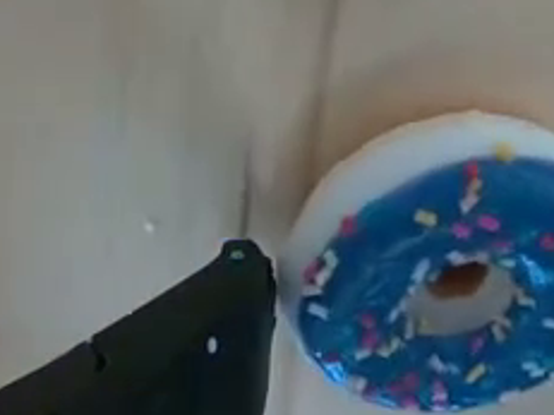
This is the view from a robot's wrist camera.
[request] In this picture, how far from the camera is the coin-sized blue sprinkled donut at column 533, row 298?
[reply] Approximately 10 cm
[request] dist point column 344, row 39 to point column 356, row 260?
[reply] Approximately 3 cm
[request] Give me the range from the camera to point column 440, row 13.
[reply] Approximately 9 cm
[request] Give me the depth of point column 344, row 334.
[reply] Approximately 10 cm
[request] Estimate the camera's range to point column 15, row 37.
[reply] Approximately 9 cm
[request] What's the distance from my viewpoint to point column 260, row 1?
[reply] Approximately 9 cm
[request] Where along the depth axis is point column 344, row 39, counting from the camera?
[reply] Approximately 9 cm
